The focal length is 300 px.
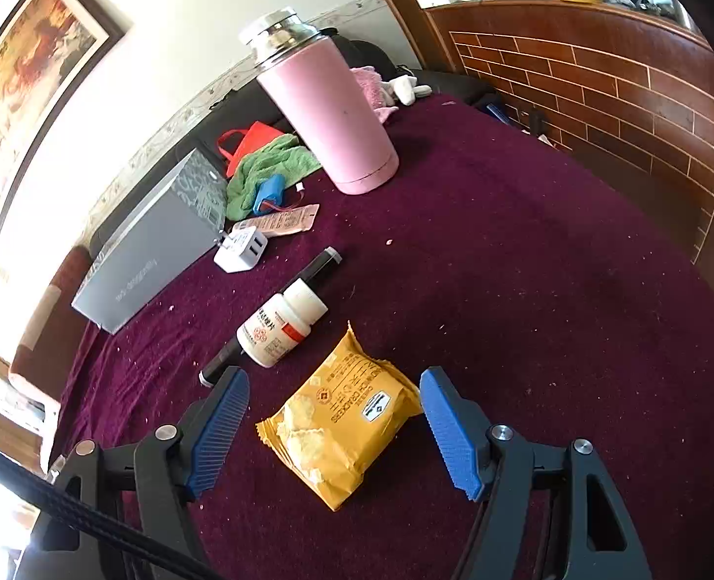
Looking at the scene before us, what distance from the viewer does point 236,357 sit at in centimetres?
20.9

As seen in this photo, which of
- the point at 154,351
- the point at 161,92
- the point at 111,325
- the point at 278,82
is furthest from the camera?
the point at 161,92

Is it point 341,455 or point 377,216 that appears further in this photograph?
point 377,216

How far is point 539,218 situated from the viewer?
16.2 centimetres

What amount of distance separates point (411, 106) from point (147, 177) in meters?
1.404

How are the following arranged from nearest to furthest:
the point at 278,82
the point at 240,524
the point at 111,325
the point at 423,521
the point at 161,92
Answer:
the point at 423,521
the point at 240,524
the point at 278,82
the point at 111,325
the point at 161,92

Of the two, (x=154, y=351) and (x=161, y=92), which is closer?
(x=154, y=351)

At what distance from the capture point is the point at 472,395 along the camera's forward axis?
5.18 inches

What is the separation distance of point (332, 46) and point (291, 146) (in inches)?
10.02

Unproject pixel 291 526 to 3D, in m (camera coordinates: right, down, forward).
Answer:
(-0.033, 0.128, 0.124)

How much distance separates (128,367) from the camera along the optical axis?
0.306m

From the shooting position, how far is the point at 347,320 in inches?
7.62

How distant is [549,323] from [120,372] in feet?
1.530

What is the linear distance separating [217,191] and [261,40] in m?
0.283

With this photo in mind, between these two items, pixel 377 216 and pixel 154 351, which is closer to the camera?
pixel 377 216

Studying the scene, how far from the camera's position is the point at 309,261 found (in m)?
0.248

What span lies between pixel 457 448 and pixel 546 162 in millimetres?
207

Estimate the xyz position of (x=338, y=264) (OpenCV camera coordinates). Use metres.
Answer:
(-0.014, -0.019, 0.226)

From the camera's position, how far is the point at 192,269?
0.350 m

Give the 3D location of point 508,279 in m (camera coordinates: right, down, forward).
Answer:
(0.085, -0.006, 0.155)

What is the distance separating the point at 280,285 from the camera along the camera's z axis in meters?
0.247

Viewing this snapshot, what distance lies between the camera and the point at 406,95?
31.2 cm

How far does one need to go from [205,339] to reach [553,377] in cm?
27.2
